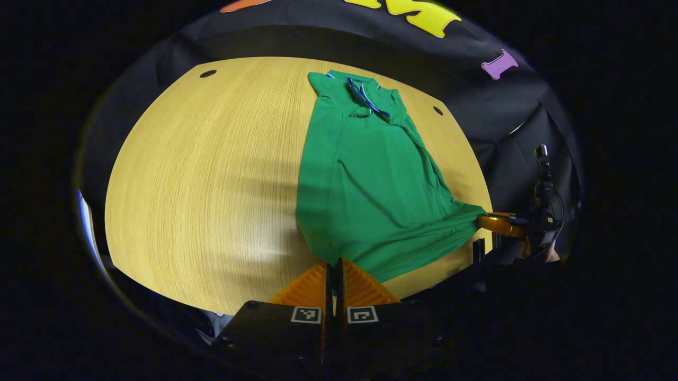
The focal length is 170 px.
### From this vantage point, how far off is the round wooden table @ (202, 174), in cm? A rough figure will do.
21 centimeters

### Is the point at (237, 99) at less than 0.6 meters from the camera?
Yes

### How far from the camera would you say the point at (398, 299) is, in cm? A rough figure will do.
8 centimeters

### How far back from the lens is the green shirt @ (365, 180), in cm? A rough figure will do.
30 centimeters

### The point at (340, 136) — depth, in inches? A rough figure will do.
12 inches

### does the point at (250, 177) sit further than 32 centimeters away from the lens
No

